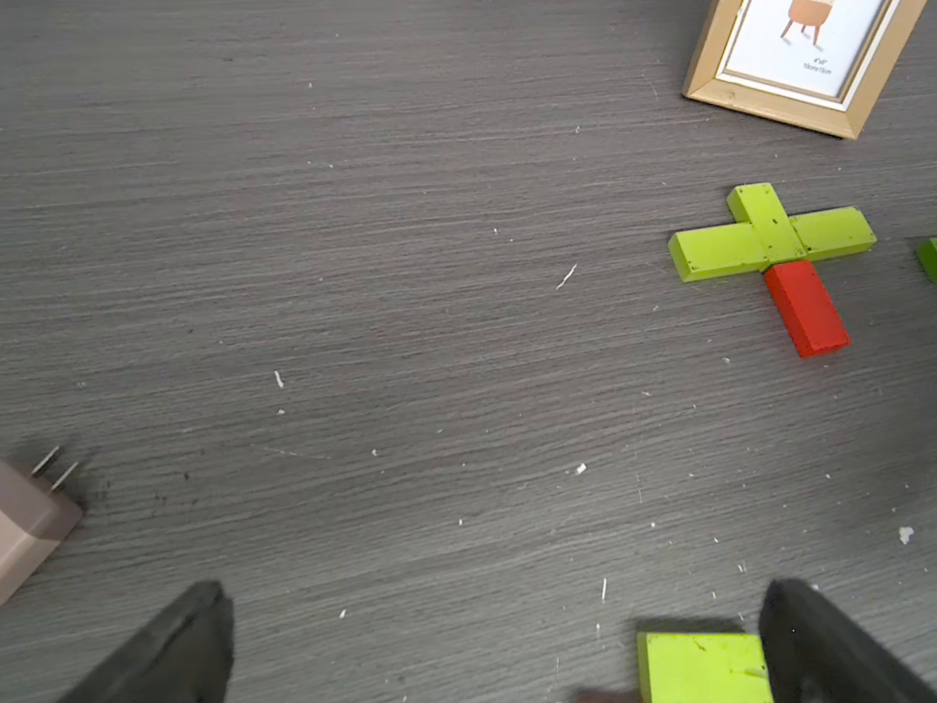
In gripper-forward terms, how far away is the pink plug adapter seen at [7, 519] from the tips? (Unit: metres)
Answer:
0.117 metres
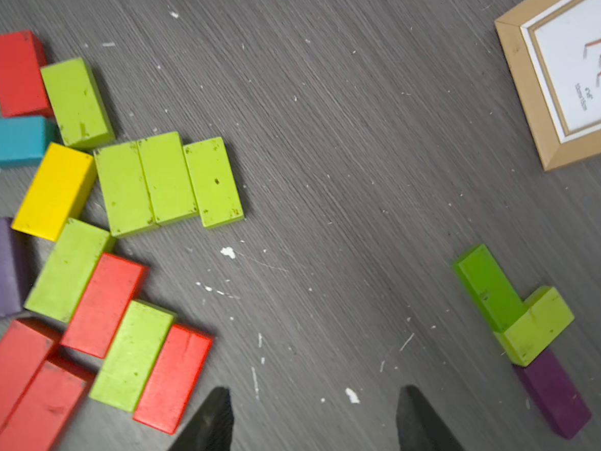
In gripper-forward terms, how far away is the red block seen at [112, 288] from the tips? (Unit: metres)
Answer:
0.118 metres
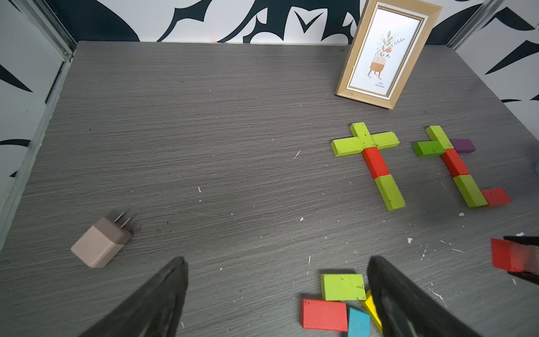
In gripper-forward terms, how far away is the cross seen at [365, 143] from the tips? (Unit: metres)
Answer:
0.297 metres
